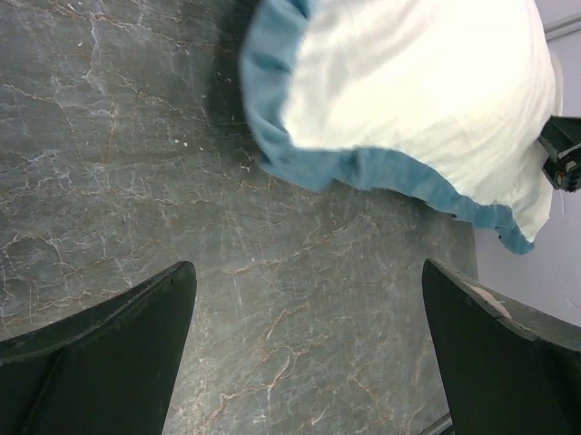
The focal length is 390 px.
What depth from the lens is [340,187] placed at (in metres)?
0.432

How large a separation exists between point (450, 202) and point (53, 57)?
1.394ft

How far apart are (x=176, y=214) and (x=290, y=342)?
0.496ft

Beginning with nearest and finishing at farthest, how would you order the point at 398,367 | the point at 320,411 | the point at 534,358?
the point at 534,358 < the point at 320,411 < the point at 398,367

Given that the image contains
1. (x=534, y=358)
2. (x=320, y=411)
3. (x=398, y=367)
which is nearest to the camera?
(x=534, y=358)

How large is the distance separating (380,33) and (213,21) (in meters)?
0.135

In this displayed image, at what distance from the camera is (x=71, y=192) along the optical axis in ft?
0.733

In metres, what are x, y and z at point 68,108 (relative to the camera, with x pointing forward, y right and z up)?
(0.228, -0.125, 0.062)

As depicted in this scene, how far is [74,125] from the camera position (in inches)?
9.02

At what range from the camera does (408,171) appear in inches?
15.10

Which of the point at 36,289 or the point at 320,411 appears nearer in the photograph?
the point at 36,289

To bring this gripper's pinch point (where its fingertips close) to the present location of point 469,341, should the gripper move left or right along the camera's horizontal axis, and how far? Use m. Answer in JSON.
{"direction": "right", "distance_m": 0.041}

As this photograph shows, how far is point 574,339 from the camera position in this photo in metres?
0.071

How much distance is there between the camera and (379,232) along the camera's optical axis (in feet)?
1.592

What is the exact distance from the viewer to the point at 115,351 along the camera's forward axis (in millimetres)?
90

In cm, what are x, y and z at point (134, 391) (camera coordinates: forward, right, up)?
(9.9, -3.9, -4.3)

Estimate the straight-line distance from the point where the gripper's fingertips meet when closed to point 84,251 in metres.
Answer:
0.143

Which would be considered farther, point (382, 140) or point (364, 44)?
point (382, 140)

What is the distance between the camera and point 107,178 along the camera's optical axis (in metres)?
0.239

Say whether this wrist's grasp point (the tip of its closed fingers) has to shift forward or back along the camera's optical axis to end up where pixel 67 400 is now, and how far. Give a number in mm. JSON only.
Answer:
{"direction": "back", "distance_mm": 76}

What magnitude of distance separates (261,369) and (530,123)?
15.70 inches

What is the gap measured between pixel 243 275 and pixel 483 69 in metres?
0.279

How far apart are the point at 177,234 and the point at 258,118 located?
9.6 centimetres

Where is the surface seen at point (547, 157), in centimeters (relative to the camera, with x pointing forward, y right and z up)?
(49.7, 34.1, 8.0)

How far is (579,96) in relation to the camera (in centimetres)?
74.3

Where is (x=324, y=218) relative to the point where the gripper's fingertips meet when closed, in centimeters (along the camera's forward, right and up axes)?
(25.1, 2.9, 1.8)

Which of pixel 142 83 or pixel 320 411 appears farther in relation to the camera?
pixel 320 411
